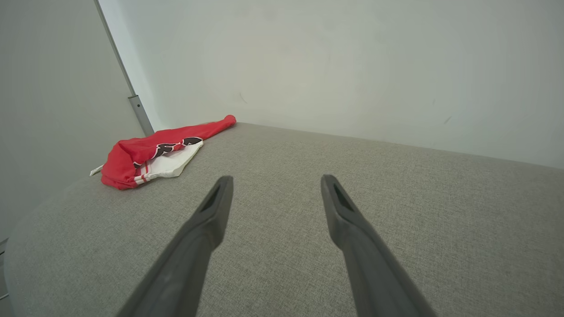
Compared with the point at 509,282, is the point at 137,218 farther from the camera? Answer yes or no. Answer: yes
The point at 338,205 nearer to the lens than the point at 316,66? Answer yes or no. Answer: yes
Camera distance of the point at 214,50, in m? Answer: 0.685 meters or so.
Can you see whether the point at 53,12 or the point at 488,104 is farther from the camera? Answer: That's the point at 53,12.
